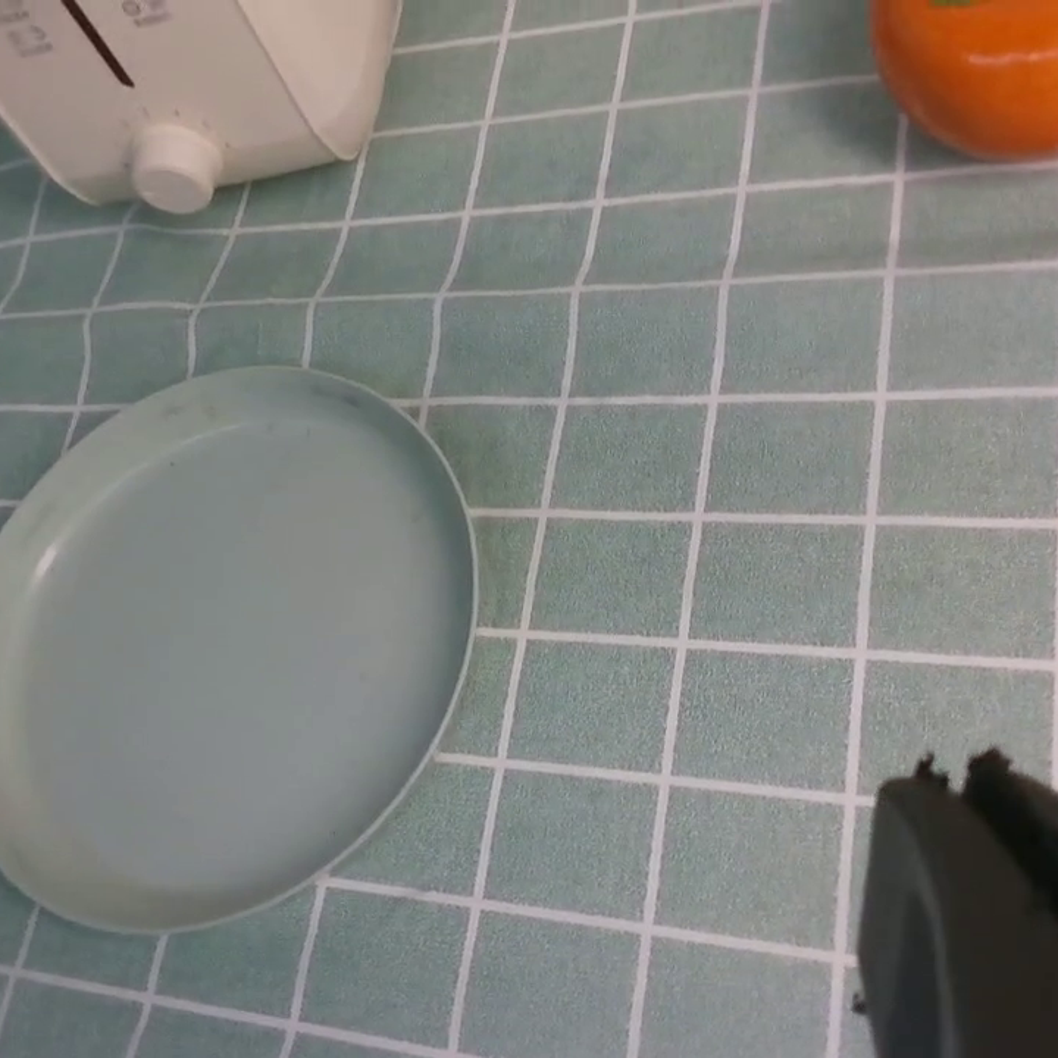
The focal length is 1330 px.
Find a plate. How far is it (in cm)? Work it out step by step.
Pixel: (212, 656)
Edge pixels: (18, 885), (403, 416)
Apparent size = sqrt((403 - 18)**2 + (885 - 416)**2) = 607 px
Actual size ~ 19.5 cm
Depth = focal length * actual size / apparent size = 1330 * 19.5 / 607 = 42.7 cm
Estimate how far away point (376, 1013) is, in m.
0.377
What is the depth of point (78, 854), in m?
0.432
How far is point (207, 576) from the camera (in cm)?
46.5
